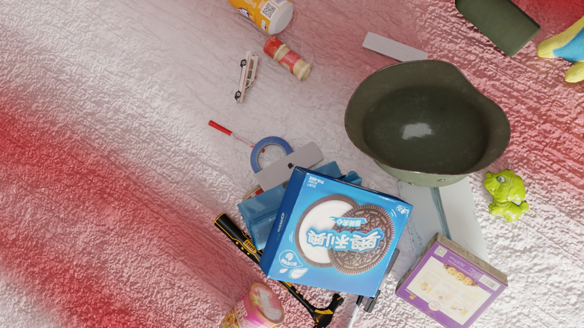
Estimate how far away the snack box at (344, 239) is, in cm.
75.9
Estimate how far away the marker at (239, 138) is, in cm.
91.5
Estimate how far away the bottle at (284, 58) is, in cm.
88.1
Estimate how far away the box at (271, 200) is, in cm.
81.9
